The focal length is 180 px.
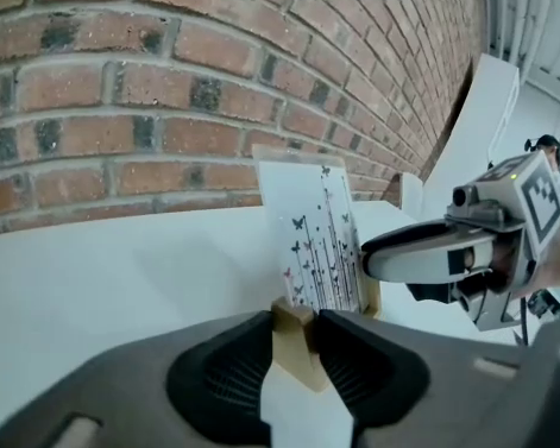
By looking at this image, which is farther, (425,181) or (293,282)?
(425,181)

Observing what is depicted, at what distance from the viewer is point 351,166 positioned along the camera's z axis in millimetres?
478

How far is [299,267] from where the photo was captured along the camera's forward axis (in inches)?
3.93

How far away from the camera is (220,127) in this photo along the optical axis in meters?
0.24

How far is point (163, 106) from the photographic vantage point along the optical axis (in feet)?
0.59

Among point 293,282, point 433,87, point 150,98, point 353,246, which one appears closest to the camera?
point 293,282

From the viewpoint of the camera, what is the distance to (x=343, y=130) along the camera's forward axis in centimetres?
37.4

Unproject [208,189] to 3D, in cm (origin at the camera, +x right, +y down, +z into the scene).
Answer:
(-11.8, -5.7, 28.6)

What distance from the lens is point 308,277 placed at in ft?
0.34

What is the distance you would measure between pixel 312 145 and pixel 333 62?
167 mm

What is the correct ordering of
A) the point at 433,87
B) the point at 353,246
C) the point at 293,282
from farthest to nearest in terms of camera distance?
the point at 433,87
the point at 353,246
the point at 293,282

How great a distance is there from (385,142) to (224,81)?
533 millimetres

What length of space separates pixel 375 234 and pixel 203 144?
0.40 metres

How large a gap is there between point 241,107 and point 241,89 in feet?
0.08

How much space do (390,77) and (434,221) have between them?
44.0 cm

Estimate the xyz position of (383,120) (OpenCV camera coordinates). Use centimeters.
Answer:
(29.6, -30.6, 43.2)

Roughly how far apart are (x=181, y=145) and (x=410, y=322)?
0.40m

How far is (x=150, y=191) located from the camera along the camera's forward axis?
9.08 inches

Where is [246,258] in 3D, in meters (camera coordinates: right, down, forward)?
(-0.043, 0.044, 0.228)

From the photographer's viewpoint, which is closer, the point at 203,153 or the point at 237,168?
the point at 203,153

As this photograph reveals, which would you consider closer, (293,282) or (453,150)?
(293,282)

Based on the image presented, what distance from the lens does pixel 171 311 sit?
143 mm

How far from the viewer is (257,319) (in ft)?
0.28
